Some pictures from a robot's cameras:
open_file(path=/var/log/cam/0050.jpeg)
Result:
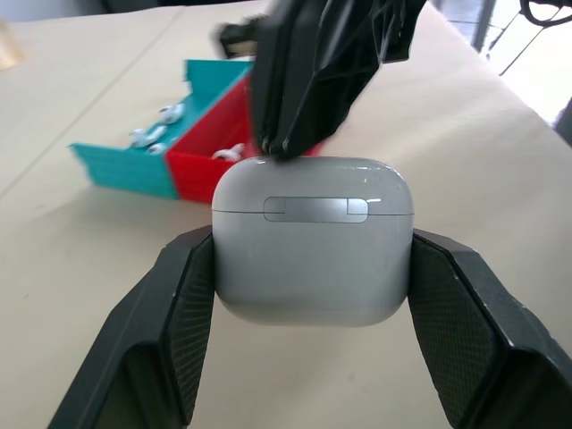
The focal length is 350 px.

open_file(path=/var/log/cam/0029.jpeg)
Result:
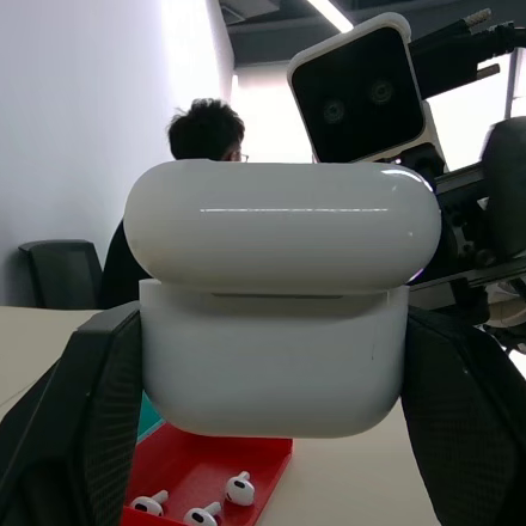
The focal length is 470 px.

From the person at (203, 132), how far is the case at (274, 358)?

Roughly 41.4 inches in a straight line.

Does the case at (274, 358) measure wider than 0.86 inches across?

yes

